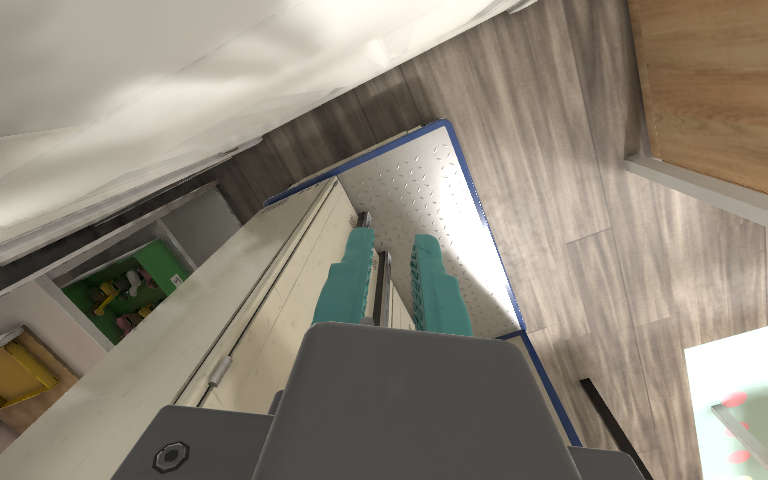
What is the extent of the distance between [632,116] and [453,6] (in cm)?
97.5

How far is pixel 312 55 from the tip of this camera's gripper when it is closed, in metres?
0.133

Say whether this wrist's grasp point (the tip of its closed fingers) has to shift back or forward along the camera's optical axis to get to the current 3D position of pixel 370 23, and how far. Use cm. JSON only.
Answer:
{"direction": "forward", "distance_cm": 3.6}

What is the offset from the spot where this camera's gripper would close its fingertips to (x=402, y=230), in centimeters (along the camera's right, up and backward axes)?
(5.1, 3.2, -88.7)

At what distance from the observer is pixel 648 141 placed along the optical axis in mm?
1073

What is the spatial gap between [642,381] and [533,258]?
0.796m

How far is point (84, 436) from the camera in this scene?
0.303 metres

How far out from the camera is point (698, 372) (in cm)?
144.1

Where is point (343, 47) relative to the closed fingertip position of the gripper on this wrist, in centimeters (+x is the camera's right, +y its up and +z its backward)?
(-3.2, 13.5, -7.2)

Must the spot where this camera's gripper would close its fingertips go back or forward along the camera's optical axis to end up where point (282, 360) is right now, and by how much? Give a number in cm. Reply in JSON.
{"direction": "forward", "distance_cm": 25.0}

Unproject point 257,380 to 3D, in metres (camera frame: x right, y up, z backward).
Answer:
(-0.132, -0.147, -0.366)

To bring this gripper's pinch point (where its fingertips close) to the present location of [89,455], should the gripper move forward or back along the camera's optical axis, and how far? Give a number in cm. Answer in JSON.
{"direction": "forward", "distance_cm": 10.5}

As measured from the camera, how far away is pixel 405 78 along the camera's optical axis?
1027mm

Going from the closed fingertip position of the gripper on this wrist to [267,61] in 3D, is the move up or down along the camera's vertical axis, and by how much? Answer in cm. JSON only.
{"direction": "up", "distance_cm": 9.0}

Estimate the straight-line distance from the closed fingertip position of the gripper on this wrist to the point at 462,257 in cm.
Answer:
94.8

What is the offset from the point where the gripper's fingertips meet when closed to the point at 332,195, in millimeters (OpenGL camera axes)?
(-129, 111, -681)

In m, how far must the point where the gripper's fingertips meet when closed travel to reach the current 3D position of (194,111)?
0.142

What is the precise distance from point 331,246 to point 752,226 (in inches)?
55.86

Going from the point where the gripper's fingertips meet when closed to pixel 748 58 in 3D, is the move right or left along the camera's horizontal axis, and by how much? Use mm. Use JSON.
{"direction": "right", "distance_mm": 698}

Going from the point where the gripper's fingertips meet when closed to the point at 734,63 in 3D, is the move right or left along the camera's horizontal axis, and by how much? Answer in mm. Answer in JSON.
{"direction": "right", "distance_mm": 702}
